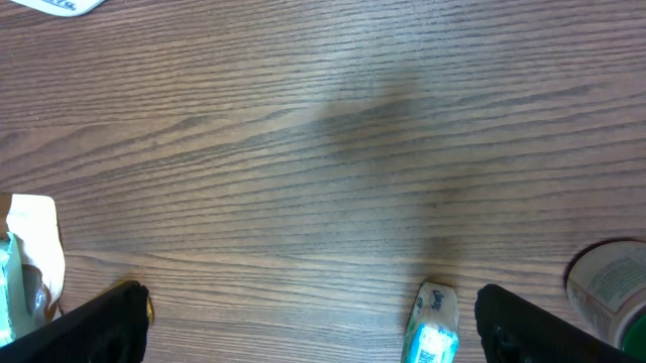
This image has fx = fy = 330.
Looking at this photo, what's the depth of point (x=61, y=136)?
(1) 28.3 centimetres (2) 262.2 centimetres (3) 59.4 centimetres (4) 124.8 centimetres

(1)

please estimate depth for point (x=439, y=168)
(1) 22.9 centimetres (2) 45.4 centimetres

(1)

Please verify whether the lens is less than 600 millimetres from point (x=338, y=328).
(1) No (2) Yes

(2)

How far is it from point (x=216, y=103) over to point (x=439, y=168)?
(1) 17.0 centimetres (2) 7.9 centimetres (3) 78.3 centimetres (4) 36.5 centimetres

(1)

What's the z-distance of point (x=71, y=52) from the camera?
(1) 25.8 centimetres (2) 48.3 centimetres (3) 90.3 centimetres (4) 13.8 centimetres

(1)

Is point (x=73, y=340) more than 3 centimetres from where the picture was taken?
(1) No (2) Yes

(2)

